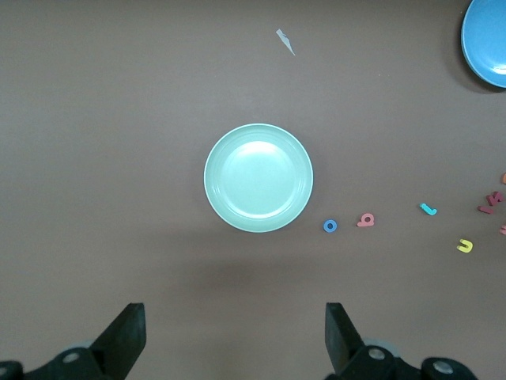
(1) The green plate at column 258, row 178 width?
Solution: 19.8 cm
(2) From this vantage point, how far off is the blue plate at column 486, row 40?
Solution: 55.4 cm
